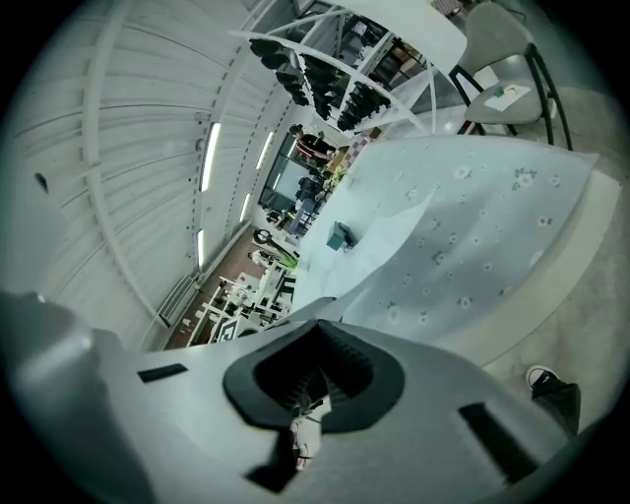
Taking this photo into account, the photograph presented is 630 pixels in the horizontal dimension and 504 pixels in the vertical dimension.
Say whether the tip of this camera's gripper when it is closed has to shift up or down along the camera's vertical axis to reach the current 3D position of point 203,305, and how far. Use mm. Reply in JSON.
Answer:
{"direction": "down", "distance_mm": 1483}

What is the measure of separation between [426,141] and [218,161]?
3885 mm

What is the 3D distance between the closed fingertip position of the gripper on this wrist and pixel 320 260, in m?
0.368

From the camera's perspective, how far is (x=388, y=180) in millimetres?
297

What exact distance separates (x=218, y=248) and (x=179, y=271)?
153.0 centimetres

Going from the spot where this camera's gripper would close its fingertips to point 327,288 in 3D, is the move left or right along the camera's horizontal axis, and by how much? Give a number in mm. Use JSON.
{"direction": "right", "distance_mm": 30}

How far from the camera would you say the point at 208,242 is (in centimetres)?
404.7

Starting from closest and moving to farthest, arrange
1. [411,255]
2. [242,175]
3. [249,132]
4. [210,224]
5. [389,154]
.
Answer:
[411,255] < [389,154] < [249,132] < [210,224] < [242,175]

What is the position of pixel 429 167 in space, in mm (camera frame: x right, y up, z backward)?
(183, 131, -191)

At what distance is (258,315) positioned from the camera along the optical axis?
2.623m

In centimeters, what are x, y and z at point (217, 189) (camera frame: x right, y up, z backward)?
(-257.7, 150.2, -324.9)

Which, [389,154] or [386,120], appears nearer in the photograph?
[389,154]

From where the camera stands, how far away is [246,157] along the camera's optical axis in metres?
3.764

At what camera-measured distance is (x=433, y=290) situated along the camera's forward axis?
12.4 cm

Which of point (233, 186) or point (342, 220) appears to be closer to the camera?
point (342, 220)

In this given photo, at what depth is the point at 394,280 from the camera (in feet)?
0.588

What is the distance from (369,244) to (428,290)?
0.147 m

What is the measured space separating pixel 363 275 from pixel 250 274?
4805 millimetres

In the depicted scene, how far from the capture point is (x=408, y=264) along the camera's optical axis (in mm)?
170

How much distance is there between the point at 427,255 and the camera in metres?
0.148

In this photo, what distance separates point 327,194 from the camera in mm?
5075

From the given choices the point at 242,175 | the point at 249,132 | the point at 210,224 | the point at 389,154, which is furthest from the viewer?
the point at 242,175

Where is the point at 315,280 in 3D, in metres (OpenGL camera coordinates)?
(-0.006, -0.096, -0.435)

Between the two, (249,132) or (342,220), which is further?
(249,132)

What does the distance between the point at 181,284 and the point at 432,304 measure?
15.522 ft

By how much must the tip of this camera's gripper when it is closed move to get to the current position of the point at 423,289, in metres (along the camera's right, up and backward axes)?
(0.120, 0.008, -0.029)

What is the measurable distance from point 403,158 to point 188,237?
4.260m
